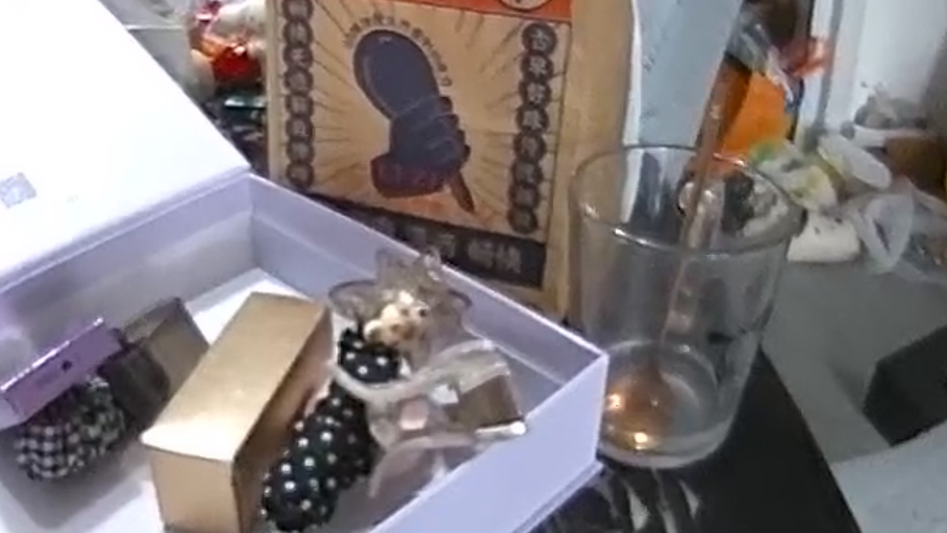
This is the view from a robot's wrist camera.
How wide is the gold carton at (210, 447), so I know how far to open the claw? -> It's about 4.4 centimetres across.
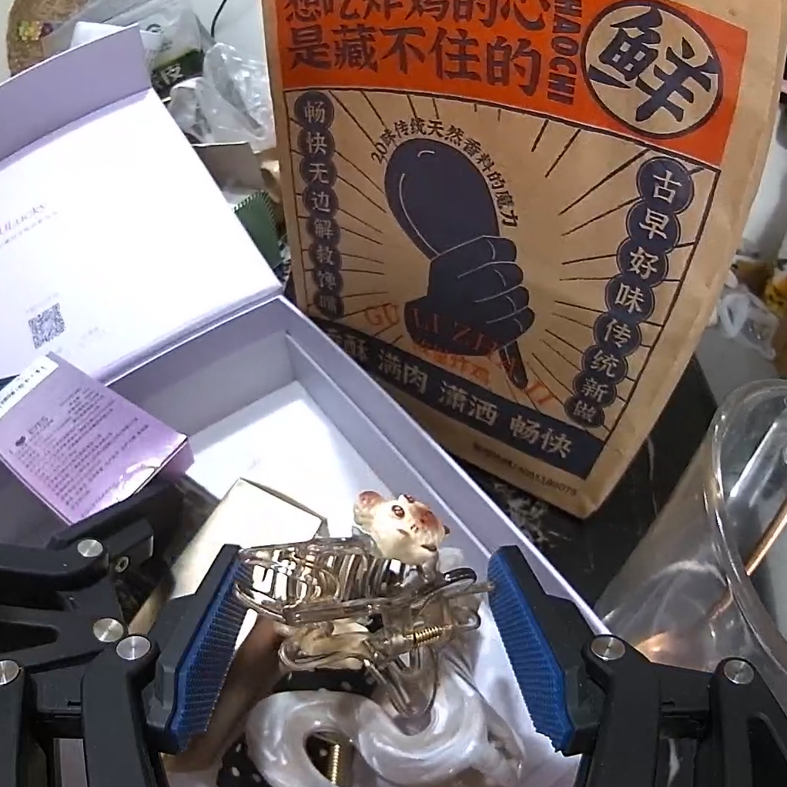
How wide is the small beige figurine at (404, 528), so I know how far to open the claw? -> It's about 1.4 centimetres across.
